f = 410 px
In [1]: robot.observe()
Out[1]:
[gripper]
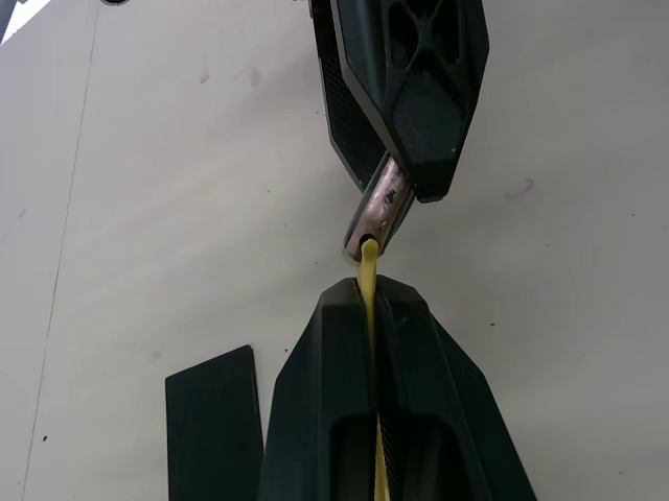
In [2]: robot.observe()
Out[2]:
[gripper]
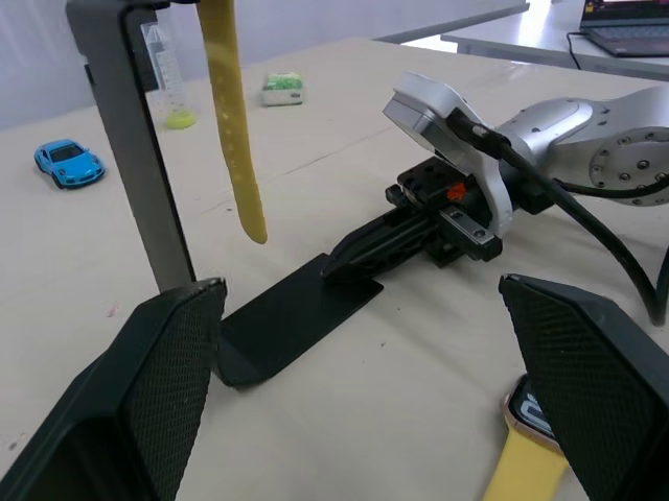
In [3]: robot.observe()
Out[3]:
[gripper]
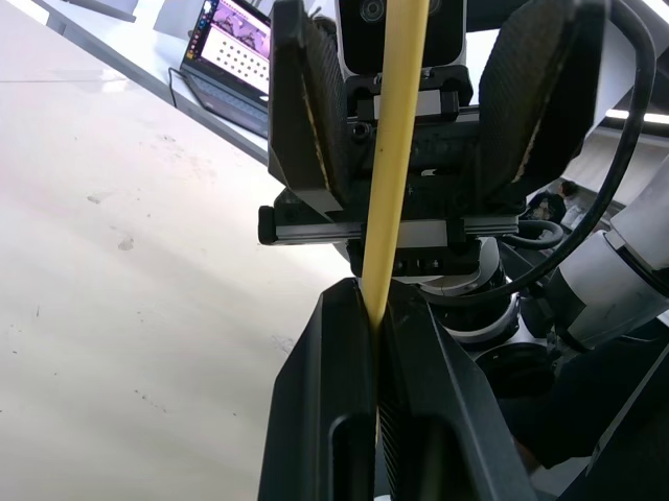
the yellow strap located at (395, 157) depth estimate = 68 mm
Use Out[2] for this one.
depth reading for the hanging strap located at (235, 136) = 165 mm
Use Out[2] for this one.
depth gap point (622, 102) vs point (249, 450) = 64 mm
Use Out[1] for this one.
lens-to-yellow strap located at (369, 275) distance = 88 mm
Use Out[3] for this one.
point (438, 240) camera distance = 124 mm
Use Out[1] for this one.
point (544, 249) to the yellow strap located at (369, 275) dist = 88 mm
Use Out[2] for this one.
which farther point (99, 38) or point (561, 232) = point (561, 232)
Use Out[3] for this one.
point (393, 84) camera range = 65 mm
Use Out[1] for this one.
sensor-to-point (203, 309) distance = 218 mm
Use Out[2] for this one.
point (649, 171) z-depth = 230 mm
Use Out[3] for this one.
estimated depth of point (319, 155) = 74 mm
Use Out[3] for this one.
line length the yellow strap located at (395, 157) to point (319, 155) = 14 mm
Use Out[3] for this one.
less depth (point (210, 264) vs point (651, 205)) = point (651, 205)
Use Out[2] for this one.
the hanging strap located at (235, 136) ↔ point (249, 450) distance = 137 mm
